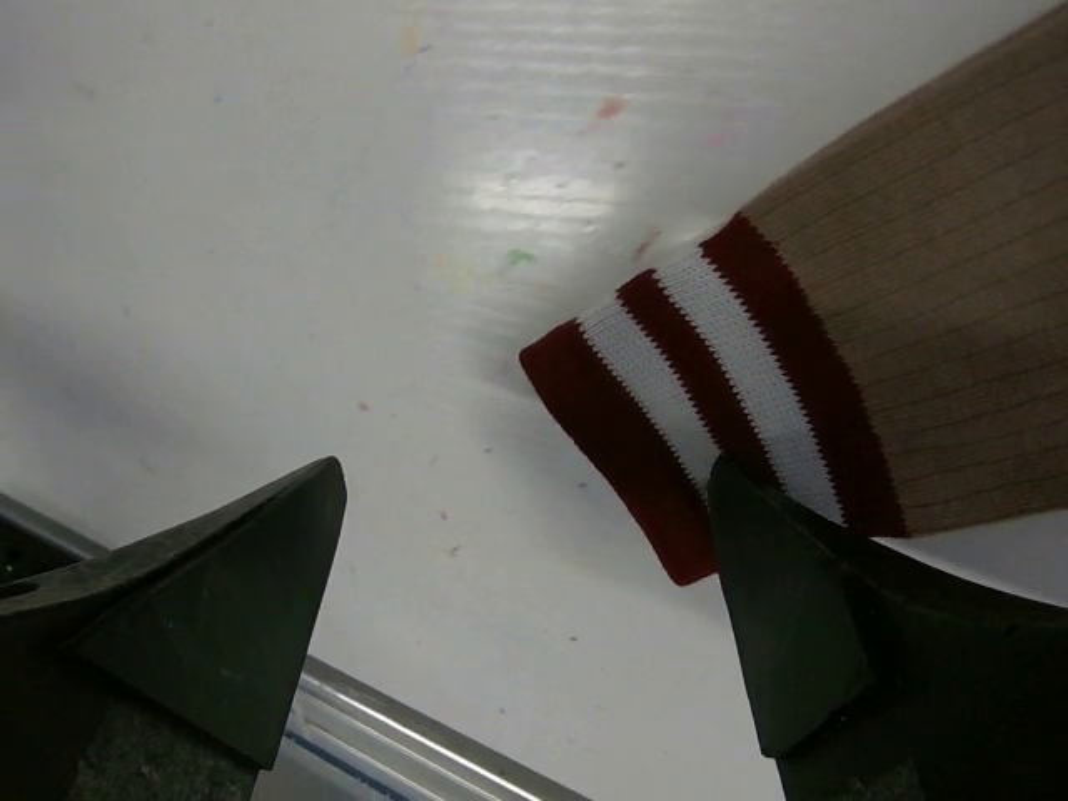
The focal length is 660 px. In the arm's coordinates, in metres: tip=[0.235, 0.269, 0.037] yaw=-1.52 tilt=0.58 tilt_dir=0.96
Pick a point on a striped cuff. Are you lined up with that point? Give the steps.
Striped cuff: pixel (710, 357)
Spot straight below the gripper: (569, 429)
Gap right in the picture ≈ 0.032 m
Gap up in the picture ≈ 0.027 m
Picture right, in the arm's axes = (cos(yaw), sin(yaw)) = (cos(-1.52), sin(-1.52)) = (0.051, -0.999)
Picture up, in the arm's axes = (-sin(yaw), cos(yaw)) = (0.999, 0.051)
Move = gap right × picture right + gap up × picture up = 0.032 × (0.051, -0.999) + 0.027 × (0.999, 0.051) = (0.029, -0.031) m
Goal = tip + move = (0.235, 0.269) + (0.029, -0.031) = (0.264, 0.238) m
Distance to move = √(0.029² + (-0.031)²) = 0.042 m
Lined up (within 0.02 m)? 0.042 ≥ 0.02, so no
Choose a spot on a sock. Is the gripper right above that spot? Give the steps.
Sock: pixel (861, 341)
Spot straight below the gripper: (569, 429)
Gap right in the picture ≈ 0.061 m
Gap up in the picture ≈ 0.037 m
Picture right, in the arm's axes = (cos(yaw), sin(yaw)) = (cos(-1.52), sin(-1.52)) = (0.051, -0.999)
Picture up, in the arm's axes = (-sin(yaw), cos(yaw)) = (0.999, 0.051)
Move = gap right × picture right + gap up × picture up = 0.061 × (0.051, -0.999) + 0.037 × (0.999, 0.051) = (0.040, -0.059) m
Goal = tip + move = (0.235, 0.269) + (0.040, -0.059) = (0.275, 0.210) m
Distance to move = √(0.040² + (-0.059)²) = 0.071 m
Lined up (within 0.02 m)? 0.071 ≥ 0.02, so no
